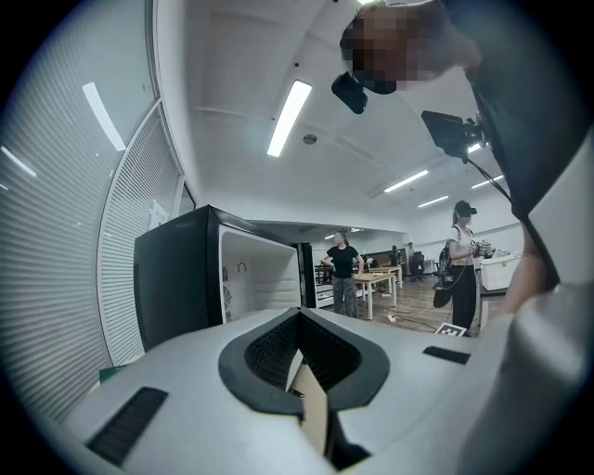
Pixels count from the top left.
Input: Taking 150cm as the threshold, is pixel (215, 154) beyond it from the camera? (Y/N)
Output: Y
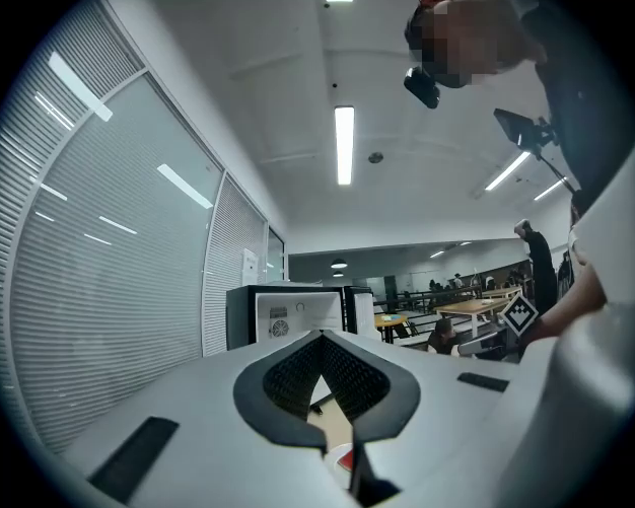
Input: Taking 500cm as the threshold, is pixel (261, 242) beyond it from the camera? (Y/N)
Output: N
